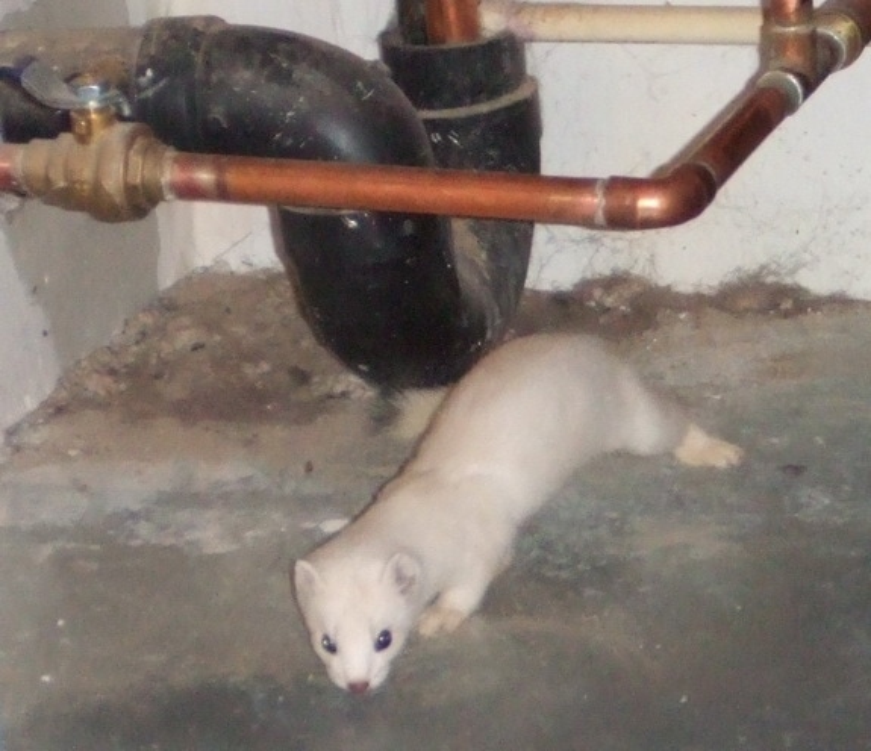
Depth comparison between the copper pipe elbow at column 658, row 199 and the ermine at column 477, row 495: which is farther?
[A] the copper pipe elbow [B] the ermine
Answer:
B
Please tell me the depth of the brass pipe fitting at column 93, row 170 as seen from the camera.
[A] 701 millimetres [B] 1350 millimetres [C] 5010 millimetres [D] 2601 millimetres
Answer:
A
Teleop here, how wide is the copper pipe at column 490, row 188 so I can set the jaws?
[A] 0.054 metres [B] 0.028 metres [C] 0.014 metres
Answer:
C
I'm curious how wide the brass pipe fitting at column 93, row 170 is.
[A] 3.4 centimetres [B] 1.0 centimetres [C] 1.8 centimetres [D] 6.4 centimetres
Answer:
A
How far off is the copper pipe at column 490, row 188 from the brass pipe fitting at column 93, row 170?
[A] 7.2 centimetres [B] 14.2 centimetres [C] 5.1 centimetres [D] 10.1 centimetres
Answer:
B
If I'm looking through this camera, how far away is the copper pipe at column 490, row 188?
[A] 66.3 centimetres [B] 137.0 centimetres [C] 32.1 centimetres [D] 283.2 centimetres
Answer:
A
